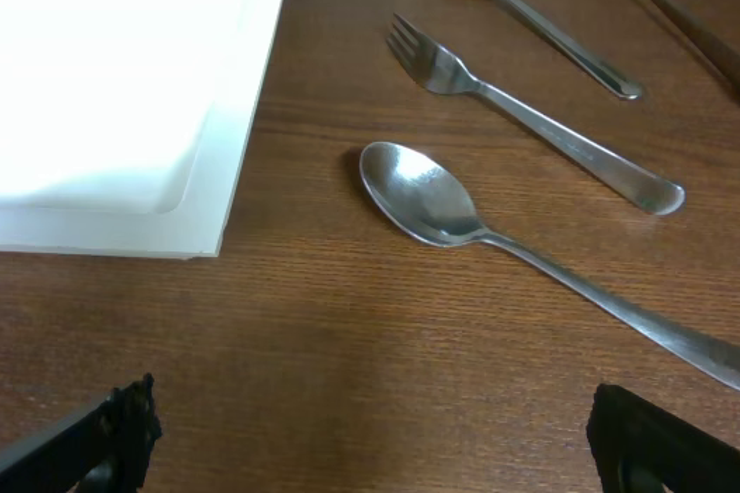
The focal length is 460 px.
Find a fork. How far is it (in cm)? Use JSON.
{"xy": [433, 65], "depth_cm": 26.8}
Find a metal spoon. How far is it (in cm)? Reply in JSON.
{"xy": [607, 76], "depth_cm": 27.8}
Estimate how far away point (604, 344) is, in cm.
19.3
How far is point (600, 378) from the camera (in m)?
0.186
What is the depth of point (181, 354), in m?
0.189
